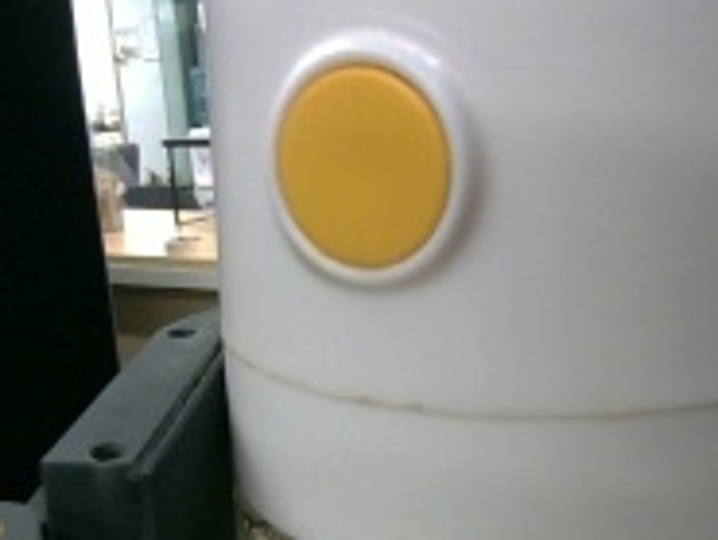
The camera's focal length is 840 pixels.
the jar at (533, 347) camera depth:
6.1 cm
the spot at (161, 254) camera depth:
180.2 cm
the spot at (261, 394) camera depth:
7.5 cm
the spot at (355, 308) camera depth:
6.5 cm
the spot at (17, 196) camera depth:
129.0 cm
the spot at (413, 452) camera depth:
6.5 cm
